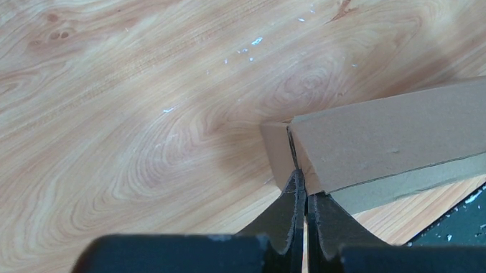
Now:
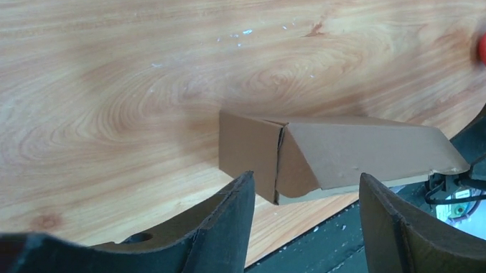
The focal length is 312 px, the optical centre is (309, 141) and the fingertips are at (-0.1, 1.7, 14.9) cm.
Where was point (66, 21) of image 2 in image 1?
[75, 96]
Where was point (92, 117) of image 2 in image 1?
[123, 179]
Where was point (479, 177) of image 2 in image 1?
out of view
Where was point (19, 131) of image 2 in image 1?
[66, 207]
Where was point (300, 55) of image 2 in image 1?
[331, 45]
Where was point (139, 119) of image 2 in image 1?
[167, 169]
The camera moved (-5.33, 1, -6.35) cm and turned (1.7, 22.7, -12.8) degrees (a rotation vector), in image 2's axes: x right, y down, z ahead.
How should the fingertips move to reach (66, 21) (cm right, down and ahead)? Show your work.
Same point in image 1: (75, 96)
Lens distortion: small
Corrected for the turn = (75, 96) rotated by (-1.7, -22.7, 12.8) degrees = (-186, -14)
Parallax in x = -186 - 66 = -252 px
Pixels from centre = -186 - 309 = -495 px
Depth = (focal length · move right - pixels from centre · move ahead) / parallax = (312 · (-5.33) - (-495) · (-6.35)) / (-252) = (-1662.96 - 3143.25) / (-252) = -4806.21 / (-252) = 19.1 cm
Right of the camera ≈ -15.1 cm
Down from the camera ≈ -7.4 cm
From the fingertips = (right, down, depth) - fingertips = (-15.1, -7.4, 19.1) - (-0.1, 1.7, 14.9) = (-15.0, -9.1, 4.2) cm
Between the fingers? no
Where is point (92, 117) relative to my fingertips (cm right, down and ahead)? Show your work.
Same point in image 1: (123, 179)
Lens distortion: small
Corrected for the turn = (123, 179) rotated by (-1.7, -22.7, 12.8) degrees = (-121, 128)
Parallax in x = -121 - 92 = -213 px
Pixels from centre = -121 - 309 = -430 px
Depth = (focal length · move right - pixels from centre · move ahead) / parallax = (312 · (-5.33) - (-430) · (-6.35)) / (-213) = (-1662.96 - 2730.5) / (-213) = -4393.46 / (-213) = 20.6 cm
Right of the camera ≈ -14.5 cm
Down from the camera ≈ -1.6 cm
From the fingertips = (right, down, depth) - fingertips = (-14.5, -1.6, 20.6) - (-0.1, 1.7, 14.9) = (-14.4, -3.3, 5.7) cm
Between the fingers? no
